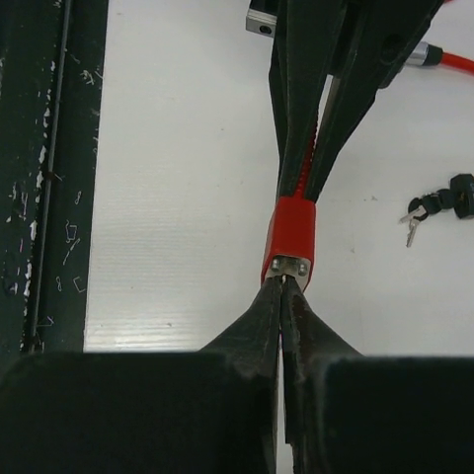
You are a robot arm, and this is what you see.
Question: Should the hand be moved left or right to match up with the small silver key @ [415, 221]?
Answer: right

Question: With 40 cm more along my pointing direction, would I still be short of the small silver key @ [415, 221]? Write 1 for yes and 0 for no.
Answer: 0

